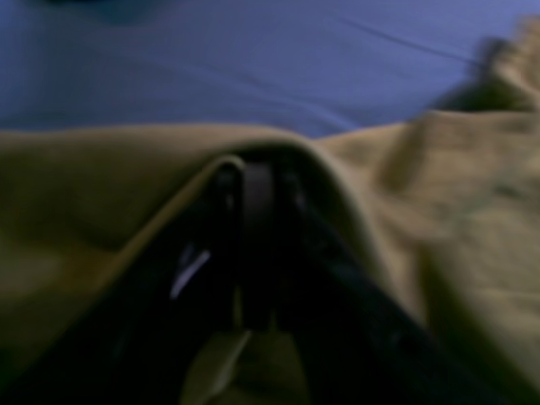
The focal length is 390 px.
> Compute the depth of point 484,97 in camera coordinates.
A. 7.0 inches
B. 13.3 inches
C. 48.6 inches
D. 25.4 inches
B.
> Along the viewing direction, how far away is point 368,167?
A. 16.8 inches
B. 6.1 inches
C. 28.0 inches
D. 10.1 inches
D.
> I want to know how far point 323,87 is from the camera.
A. 21.2 inches
B. 36.3 inches
C. 7.2 inches
D. 12.4 inches
D.
> Give the depth of point 178,26 relative to the camera.
A. 12.4 inches
B. 19.6 inches
C. 30.9 inches
D. 48.9 inches
A.
